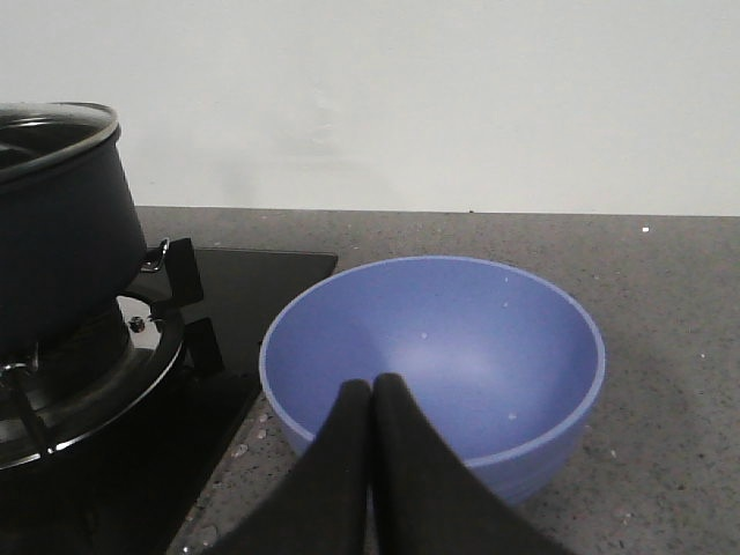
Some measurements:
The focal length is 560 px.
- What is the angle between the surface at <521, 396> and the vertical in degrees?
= 33
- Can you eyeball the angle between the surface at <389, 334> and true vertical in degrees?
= 14
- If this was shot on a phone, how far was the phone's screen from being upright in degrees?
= 30
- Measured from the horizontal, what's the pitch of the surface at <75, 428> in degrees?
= 13
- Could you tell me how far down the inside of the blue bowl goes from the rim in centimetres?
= 6.8
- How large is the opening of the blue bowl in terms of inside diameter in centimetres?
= 14.0
